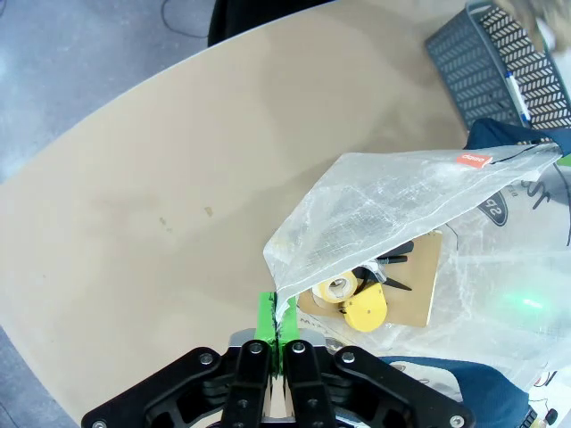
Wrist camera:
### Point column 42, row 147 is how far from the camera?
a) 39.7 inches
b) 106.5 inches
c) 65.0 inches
a)

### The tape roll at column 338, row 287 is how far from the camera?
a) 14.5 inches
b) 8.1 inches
a)

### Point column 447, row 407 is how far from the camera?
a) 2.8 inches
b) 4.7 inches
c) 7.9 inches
a)

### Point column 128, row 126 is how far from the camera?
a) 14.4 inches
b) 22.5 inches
a)

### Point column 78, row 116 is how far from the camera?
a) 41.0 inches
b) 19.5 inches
a)

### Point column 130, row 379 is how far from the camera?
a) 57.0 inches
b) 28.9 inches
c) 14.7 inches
c)

